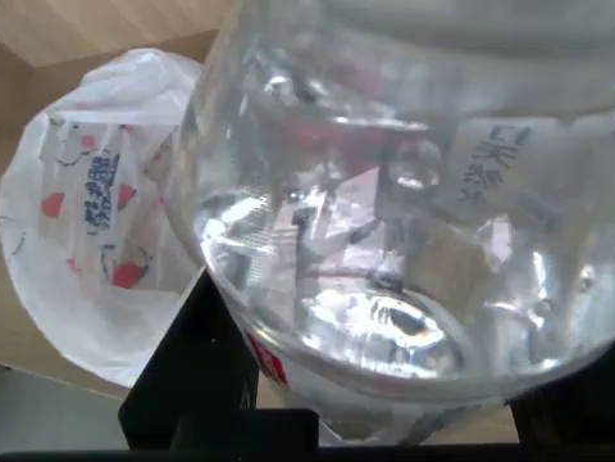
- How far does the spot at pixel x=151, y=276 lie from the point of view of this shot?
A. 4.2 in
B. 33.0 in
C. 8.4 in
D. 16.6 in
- D. 16.6 in
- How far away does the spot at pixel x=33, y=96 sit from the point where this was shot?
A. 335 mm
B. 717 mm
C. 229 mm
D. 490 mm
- B. 717 mm
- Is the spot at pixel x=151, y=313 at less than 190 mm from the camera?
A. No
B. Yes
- A. No
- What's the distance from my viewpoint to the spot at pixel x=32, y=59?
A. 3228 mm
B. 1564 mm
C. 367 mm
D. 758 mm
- D. 758 mm
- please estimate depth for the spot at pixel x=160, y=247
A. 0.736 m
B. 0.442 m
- B. 0.442 m
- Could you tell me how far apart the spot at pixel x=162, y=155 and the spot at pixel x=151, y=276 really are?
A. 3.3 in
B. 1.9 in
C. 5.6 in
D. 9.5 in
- C. 5.6 in
